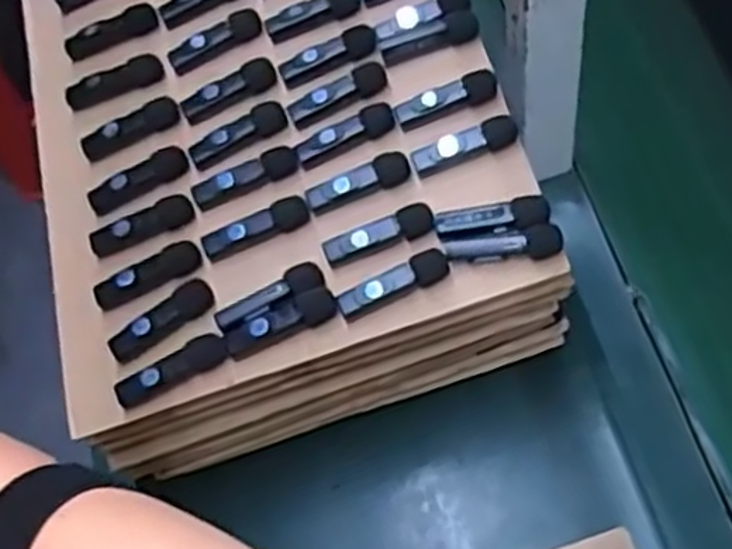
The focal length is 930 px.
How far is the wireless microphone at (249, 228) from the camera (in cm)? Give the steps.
Edge pixels: (203, 249), (307, 206)
True size across the line of sight ≈ 6.7 cm
Size in pixels = √((307 − 203)² + (249 − 206)²) = 113 px
Distance = focal length × true size ÷ size in pixels = 930 × 6.7 ÷ 113 = 55.1 cm
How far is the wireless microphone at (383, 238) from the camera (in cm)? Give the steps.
Edge pixels: (326, 258), (433, 213)
True size across the line of sight ≈ 6.8 cm
Size in pixels = √((433 − 326)² + (258 − 213)²) = 116 px
Distance = focal length × true size ÷ size in pixels = 930 × 6.8 ÷ 116 = 54.5 cm
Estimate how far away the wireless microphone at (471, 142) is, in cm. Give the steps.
Edge pixels: (413, 166), (517, 126)
True size across the line of sight ≈ 6.6 cm
Size in pixels = √((517 − 413)² + (166 − 126)²) = 111 px
Distance = focal length × true size ÷ size in pixels = 930 × 6.6 ÷ 111 = 55.3 cm
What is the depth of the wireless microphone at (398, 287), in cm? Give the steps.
Edge pixels: (340, 312), (447, 258)
True size across the line of sight ≈ 6.8 cm
Size in pixels = √((447 − 340)² + (312 − 258)²) = 120 px
Distance = focal length × true size ÷ size in pixels = 930 × 6.8 ÷ 120 = 52.7 cm
